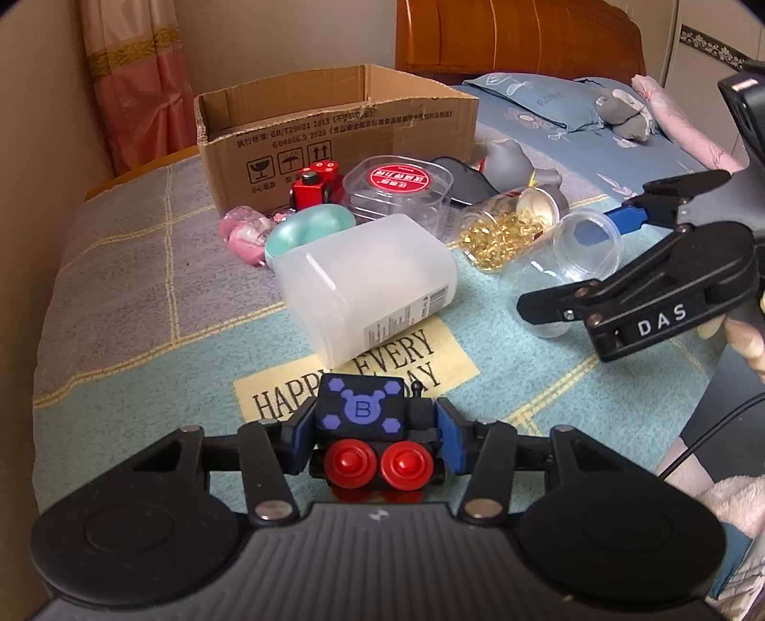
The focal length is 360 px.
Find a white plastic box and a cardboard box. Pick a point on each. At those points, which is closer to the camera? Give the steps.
White plastic box: at (352, 287), depth ≈ 16.4 cm
Cardboard box: at (261, 130), depth ≈ 21.7 cm
Depths: 16.4 < 21.7
Answer: white plastic box
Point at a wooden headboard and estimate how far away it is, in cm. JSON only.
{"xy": [444, 39], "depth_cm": 87.9}
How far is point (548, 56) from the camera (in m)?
1.05
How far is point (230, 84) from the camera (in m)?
0.86
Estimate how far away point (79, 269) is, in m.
0.23
